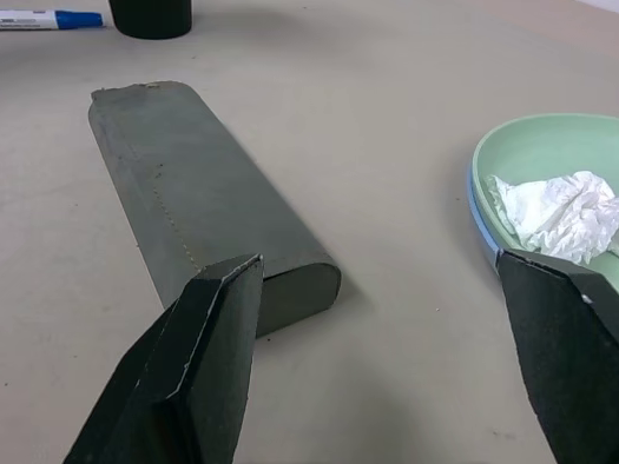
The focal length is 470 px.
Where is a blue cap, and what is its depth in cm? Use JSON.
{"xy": [68, 19], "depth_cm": 35.6}
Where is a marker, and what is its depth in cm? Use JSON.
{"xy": [0, 19], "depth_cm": 34.3}
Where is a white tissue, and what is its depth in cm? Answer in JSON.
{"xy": [570, 218], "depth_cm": 18.2}
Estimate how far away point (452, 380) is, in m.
0.16
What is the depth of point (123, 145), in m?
0.20
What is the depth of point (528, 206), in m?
0.19
